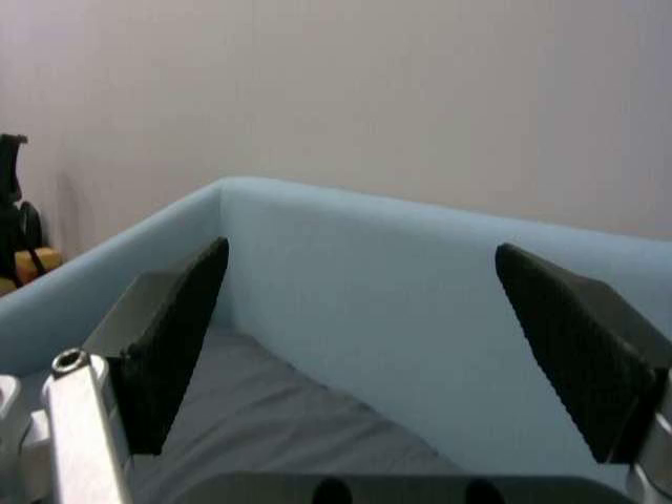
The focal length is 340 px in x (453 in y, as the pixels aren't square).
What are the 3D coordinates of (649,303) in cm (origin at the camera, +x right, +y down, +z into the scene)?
(47.8, 5.7, 51.0)

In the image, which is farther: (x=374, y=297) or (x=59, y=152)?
(x=59, y=152)

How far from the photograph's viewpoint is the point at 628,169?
1.962 ft

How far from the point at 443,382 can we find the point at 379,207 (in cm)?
32.3

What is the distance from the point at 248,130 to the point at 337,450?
856 mm

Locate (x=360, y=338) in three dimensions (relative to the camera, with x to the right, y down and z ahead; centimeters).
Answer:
(6.7, 15.7, 84.0)

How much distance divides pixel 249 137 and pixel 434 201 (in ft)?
2.212

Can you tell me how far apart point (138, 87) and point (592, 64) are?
5.613 feet

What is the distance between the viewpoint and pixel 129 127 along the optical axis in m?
1.665

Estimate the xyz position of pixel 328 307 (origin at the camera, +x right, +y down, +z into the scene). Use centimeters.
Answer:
(-1.4, 10.5, 89.6)

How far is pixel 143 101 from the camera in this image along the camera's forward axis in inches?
61.44

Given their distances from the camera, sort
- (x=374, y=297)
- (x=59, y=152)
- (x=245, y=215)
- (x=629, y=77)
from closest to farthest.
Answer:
(x=629, y=77), (x=374, y=297), (x=245, y=215), (x=59, y=152)

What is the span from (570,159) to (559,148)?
25mm

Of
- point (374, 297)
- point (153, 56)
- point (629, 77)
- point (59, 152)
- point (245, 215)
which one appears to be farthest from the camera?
point (59, 152)

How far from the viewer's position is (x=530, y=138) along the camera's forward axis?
2.241 ft

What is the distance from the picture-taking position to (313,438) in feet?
2.160

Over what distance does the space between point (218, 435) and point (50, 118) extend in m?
2.557

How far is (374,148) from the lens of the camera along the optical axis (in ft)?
2.954

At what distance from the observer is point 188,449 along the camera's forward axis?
0.596 meters

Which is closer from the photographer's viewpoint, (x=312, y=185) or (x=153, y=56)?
(x=312, y=185)

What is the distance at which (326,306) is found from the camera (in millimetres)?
899

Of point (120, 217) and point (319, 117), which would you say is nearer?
point (319, 117)

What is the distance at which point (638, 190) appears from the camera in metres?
0.593
